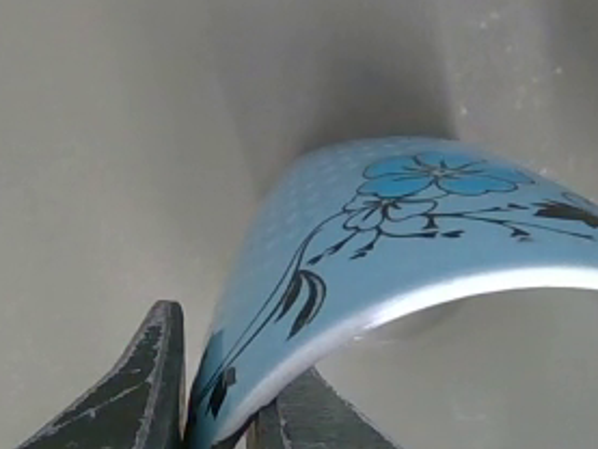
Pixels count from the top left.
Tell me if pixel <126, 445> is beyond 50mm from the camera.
Yes.

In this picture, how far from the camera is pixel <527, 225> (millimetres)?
It's 111mm away.

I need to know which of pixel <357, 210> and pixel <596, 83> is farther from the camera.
That would be pixel <596, 83>.

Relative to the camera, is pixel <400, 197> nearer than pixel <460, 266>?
No.

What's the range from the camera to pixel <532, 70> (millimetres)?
Somewhere near 200mm.

